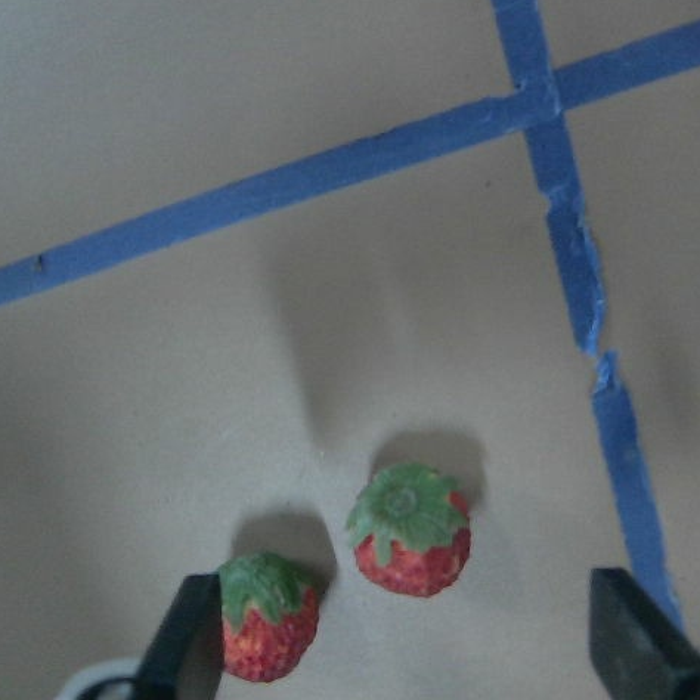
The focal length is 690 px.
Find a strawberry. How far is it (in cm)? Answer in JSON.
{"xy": [409, 523], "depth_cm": 16.9}
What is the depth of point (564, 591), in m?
0.183
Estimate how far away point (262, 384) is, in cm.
18.6
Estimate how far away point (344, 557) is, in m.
0.191
